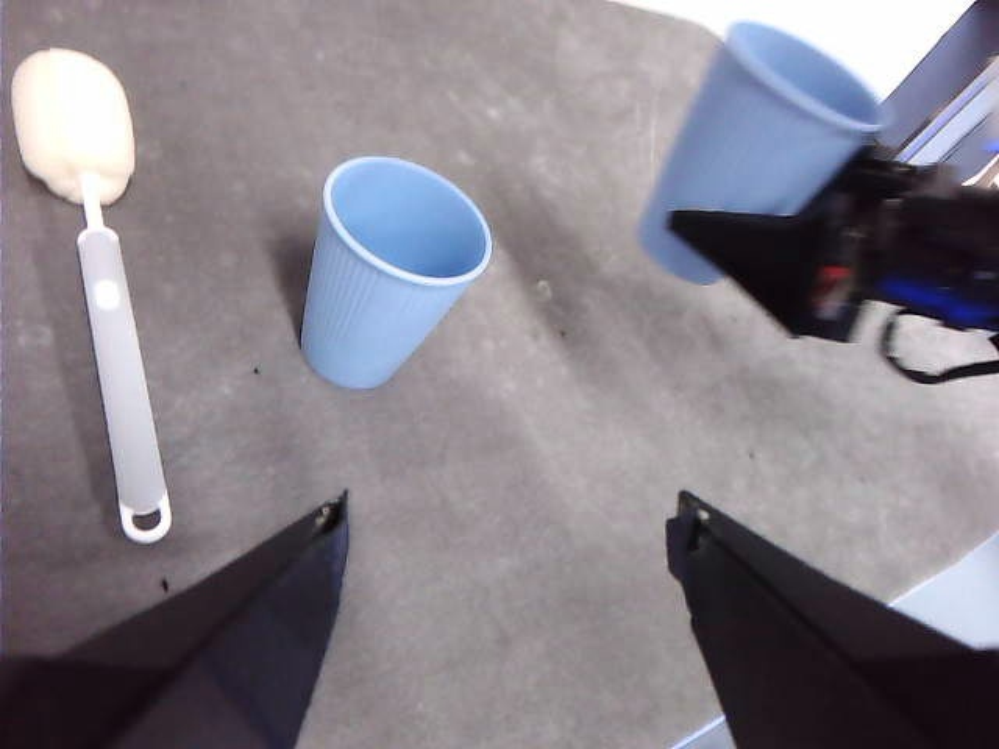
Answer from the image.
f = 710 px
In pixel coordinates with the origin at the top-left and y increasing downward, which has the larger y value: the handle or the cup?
the handle
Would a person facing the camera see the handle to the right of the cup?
yes
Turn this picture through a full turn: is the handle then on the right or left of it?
left
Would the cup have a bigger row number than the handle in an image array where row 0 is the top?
no
